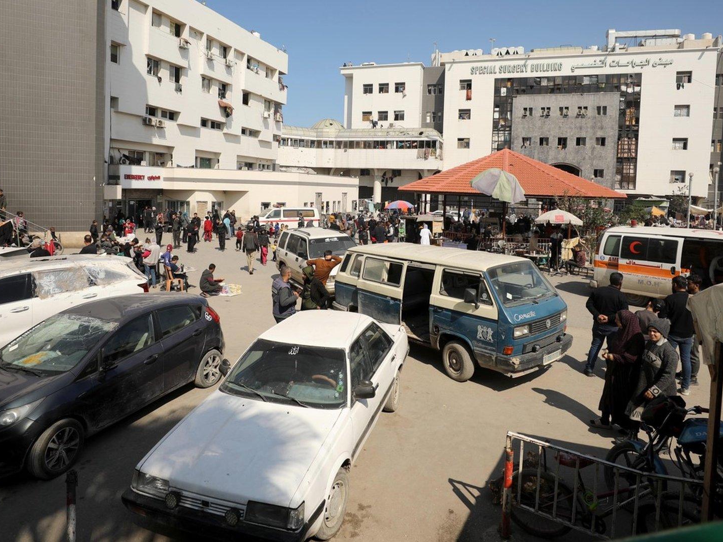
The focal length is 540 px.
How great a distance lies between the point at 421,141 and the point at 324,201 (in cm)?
1397

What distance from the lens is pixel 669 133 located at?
52162 millimetres

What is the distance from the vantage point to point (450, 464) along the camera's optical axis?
19.2 feet

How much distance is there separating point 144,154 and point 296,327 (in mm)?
37803

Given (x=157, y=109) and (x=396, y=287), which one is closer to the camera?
(x=396, y=287)

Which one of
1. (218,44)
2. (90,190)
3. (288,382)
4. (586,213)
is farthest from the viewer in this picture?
(218,44)

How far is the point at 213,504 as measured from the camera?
13.2ft

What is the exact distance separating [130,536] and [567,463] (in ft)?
12.4

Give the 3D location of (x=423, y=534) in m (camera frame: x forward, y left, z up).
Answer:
(4.62, -0.53, -2.26)

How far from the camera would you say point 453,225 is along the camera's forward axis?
25120 millimetres

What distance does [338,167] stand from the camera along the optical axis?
6229 centimetres

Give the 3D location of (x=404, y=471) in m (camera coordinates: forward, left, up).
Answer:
(5.68, -0.46, -2.11)

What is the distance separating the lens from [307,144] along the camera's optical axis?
62.7m

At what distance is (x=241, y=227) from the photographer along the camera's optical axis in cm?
3249

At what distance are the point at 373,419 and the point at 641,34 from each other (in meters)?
64.3

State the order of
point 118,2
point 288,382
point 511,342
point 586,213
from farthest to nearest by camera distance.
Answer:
point 118,2 > point 586,213 > point 511,342 > point 288,382

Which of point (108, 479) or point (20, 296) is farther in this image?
point (20, 296)

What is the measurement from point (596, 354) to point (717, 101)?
184 ft

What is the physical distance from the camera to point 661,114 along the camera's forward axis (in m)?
52.2

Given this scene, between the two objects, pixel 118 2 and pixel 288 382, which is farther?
pixel 118 2

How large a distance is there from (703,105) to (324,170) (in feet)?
130

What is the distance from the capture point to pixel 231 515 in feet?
12.9

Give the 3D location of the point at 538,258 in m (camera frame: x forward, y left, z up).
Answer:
(20.16, -6.60, 0.46)
